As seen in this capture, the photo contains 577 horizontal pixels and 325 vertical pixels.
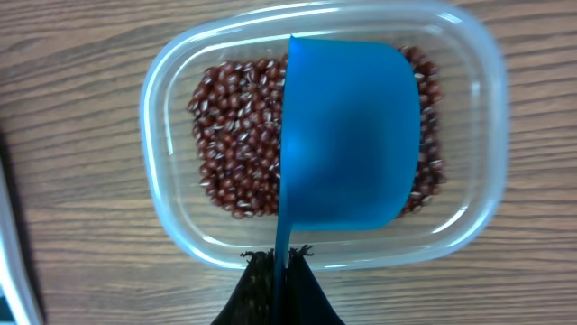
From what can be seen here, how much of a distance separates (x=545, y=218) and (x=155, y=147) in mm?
275

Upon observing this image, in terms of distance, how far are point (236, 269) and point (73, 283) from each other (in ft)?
0.437

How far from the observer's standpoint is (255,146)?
0.170 m

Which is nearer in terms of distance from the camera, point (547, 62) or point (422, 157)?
point (422, 157)

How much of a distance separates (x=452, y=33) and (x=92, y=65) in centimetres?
24.0

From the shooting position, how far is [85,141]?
0.688 feet

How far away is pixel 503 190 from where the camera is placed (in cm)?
19.7

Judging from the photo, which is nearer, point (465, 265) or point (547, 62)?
point (547, 62)

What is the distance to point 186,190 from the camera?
21.1cm

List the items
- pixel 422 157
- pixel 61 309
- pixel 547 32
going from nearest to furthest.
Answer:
1. pixel 422 157
2. pixel 547 32
3. pixel 61 309

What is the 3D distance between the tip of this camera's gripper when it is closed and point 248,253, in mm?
120

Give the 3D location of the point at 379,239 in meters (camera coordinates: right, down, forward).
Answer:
(0.066, 0.056, 0.208)

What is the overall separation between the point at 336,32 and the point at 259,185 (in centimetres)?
10.9

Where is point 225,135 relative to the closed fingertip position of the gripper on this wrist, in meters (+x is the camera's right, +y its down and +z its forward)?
(-0.034, -0.049, 0.073)

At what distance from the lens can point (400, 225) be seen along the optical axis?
20.6 cm

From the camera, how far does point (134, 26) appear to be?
0.194 metres

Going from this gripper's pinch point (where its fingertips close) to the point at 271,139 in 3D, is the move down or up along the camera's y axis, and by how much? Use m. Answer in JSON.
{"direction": "up", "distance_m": 0.047}

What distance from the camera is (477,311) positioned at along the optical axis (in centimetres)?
21.3

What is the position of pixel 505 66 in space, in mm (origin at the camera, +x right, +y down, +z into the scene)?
(139, -60, 184)

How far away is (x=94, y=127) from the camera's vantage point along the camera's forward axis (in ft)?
0.681

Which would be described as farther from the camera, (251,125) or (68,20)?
(68,20)

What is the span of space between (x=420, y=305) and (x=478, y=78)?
164 millimetres

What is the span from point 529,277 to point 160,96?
289 mm

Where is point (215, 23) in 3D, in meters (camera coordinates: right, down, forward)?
(-0.047, -0.090, 0.191)

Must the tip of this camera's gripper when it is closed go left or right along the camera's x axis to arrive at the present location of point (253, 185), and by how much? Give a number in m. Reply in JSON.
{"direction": "left", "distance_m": 0.019}

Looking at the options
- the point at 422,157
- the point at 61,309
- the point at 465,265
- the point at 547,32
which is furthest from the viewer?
the point at 61,309

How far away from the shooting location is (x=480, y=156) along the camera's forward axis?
0.195 meters
